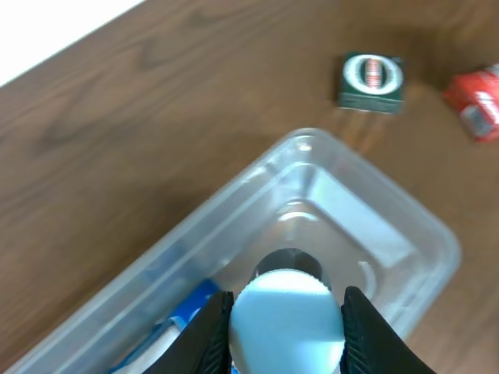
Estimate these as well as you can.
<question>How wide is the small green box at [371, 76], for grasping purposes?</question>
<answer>6.3 cm</answer>
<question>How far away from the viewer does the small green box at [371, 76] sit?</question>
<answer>35.1 cm</answer>
